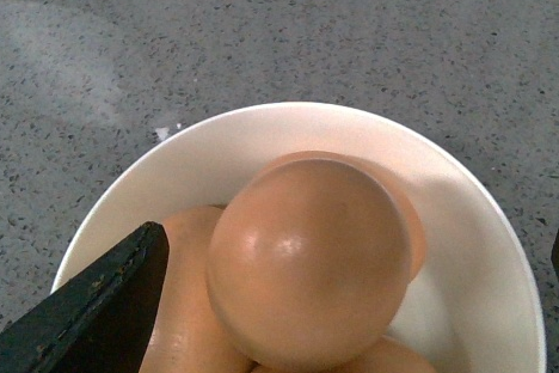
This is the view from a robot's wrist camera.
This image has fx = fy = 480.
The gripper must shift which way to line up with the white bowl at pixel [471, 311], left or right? right
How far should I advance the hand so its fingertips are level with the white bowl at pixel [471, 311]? 0.010m
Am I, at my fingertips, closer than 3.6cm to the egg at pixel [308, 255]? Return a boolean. true
